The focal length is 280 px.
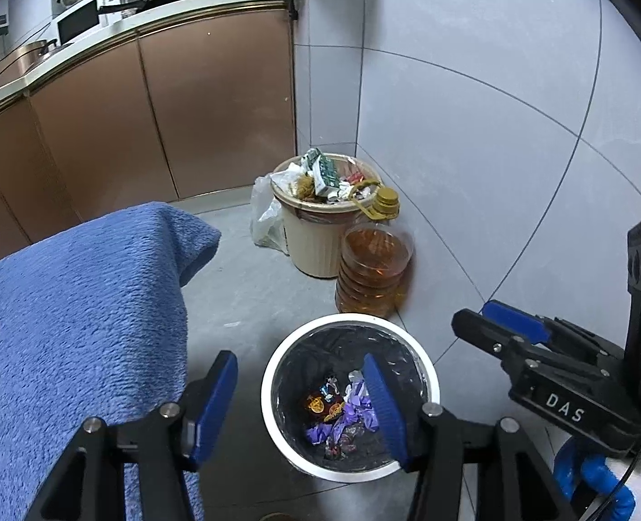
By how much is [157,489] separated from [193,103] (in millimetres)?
915

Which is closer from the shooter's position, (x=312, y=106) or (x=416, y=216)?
(x=416, y=216)

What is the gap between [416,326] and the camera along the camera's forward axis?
0.635 metres

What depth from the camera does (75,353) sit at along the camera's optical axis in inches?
5.64

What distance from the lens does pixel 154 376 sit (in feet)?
0.539

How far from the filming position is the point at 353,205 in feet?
1.872

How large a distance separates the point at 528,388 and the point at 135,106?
3.276ft

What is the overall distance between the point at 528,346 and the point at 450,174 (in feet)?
1.284

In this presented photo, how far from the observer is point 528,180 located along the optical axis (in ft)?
0.890

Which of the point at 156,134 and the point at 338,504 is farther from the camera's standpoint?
the point at 156,134

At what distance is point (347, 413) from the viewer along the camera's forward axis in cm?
45.1

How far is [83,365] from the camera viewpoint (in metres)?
0.138

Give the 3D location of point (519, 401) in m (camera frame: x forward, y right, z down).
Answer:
(0.086, 0.089, 0.058)

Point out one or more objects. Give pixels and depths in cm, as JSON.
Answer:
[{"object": "full beige bin", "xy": [319, 231], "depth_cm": 64.3}, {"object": "orange wrapper", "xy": [321, 403], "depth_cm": 45.4}, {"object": "black liner", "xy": [410, 365], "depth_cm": 38.5}, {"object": "blue towel", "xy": [79, 304], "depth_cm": 17.5}]

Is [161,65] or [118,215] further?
[161,65]

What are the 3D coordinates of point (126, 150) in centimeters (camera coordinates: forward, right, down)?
(70.4, -63.1, -38.5)

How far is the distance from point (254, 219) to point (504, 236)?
2.175 feet

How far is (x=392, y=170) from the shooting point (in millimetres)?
620
